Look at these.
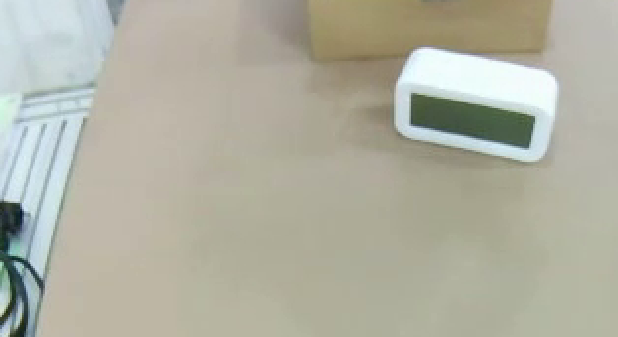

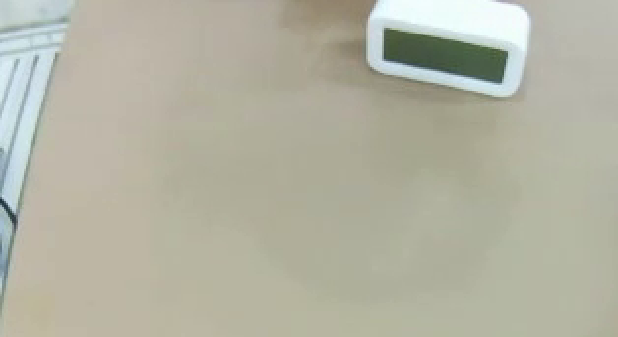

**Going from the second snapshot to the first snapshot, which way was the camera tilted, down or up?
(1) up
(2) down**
(1) up

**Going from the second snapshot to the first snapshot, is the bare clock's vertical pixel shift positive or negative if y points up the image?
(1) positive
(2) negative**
(2) negative

